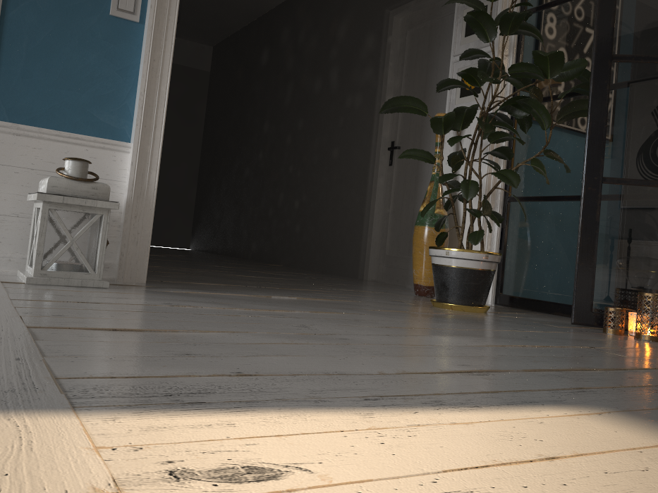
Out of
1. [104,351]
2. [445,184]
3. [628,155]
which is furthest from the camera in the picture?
[445,184]

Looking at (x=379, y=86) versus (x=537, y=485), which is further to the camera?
(x=379, y=86)

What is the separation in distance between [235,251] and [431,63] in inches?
143

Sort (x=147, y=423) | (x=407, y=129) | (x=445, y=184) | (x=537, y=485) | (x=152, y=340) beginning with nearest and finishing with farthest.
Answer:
1. (x=537, y=485)
2. (x=147, y=423)
3. (x=152, y=340)
4. (x=445, y=184)
5. (x=407, y=129)

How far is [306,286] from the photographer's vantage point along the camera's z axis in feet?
11.7

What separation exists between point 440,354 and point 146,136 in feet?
5.58

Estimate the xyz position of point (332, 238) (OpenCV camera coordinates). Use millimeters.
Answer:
(31, -75, 5640)

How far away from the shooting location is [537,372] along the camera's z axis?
57.5 inches

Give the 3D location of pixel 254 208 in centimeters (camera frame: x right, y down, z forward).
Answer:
(-85, -44, 717)

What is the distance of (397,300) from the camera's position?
325 cm

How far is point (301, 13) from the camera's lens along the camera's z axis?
6602 mm

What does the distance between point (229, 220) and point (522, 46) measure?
15.7 ft

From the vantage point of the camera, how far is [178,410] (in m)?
0.84

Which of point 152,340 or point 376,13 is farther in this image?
point 376,13

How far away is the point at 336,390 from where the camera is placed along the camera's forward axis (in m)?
1.07

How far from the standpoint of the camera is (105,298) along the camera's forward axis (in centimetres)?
200

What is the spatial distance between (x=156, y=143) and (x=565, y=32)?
2.37 meters

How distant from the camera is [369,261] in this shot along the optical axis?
17.0ft

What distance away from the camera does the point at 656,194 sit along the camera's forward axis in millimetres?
2717

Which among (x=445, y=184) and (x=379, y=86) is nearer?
(x=445, y=184)

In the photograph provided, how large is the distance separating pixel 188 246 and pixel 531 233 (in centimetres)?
628

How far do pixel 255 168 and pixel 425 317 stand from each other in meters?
5.04

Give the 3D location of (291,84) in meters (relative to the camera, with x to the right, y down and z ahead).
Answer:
(-0.40, -1.76, 6.65)
